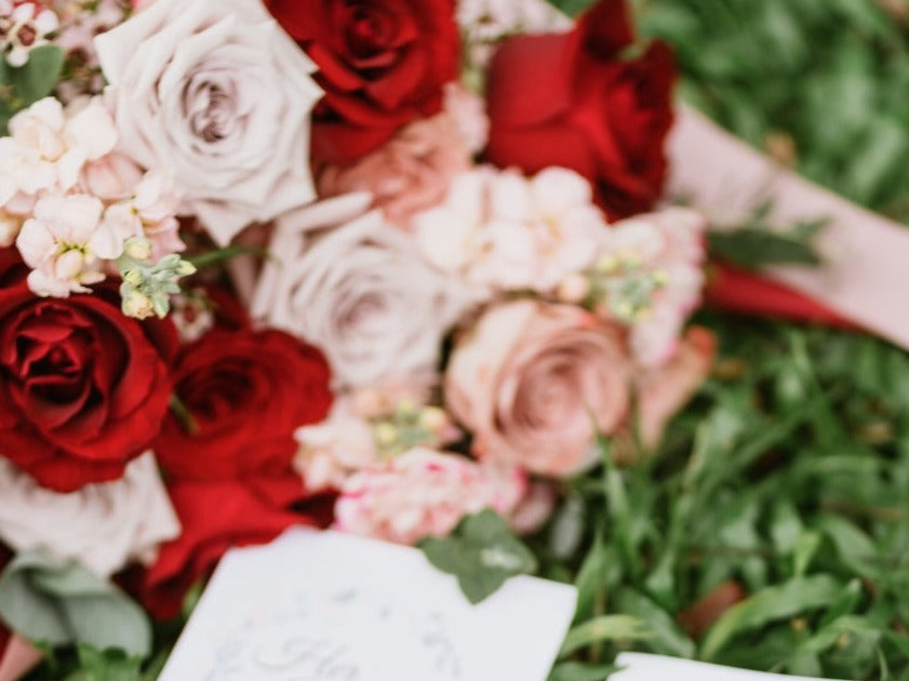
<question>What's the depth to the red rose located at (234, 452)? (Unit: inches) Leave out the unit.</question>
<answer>22.7</answer>
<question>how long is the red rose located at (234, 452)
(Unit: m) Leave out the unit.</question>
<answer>0.093</answer>
